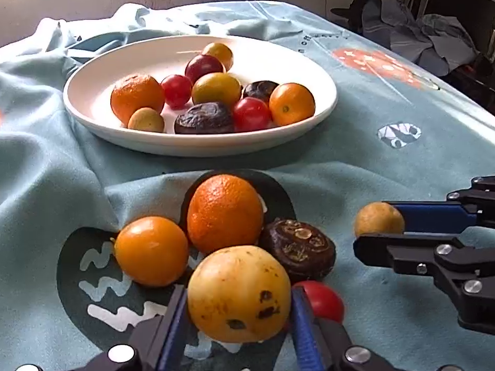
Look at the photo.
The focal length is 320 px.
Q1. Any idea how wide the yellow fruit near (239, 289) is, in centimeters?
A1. 3.6cm

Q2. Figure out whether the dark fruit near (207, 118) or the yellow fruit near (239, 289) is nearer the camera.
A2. The yellow fruit

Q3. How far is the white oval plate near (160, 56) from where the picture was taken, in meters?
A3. 0.349m

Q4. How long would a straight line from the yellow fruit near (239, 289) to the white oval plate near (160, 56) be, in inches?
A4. 13.2in

